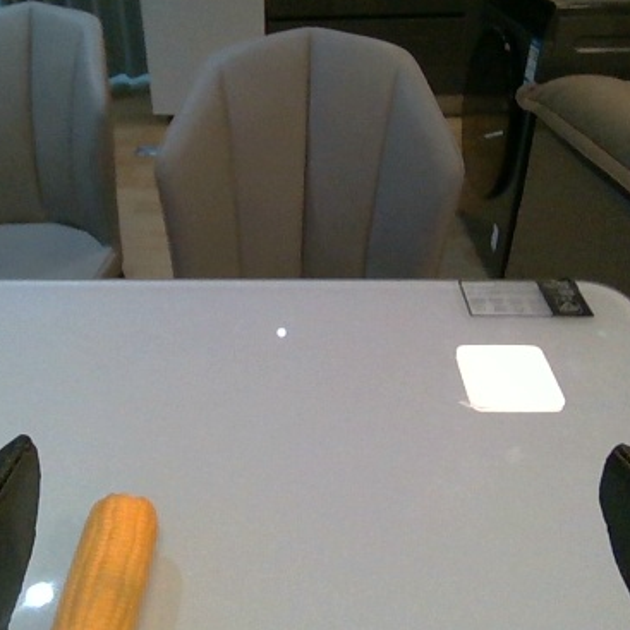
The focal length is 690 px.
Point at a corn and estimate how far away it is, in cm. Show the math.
Pixel: (109, 574)
Edge pixels: (60, 598), (136, 620)
Apparent size = sqrt((136 - 60)^2 + (620 - 598)^2) = 79 px
True size ≈ 4.8 cm
Distance from the camera = focal length * true size / apparent size = 690 * 4.8 / 79 = 41.9 cm
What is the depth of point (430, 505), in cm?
54.2
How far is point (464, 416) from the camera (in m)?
0.63
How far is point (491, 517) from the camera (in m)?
0.53
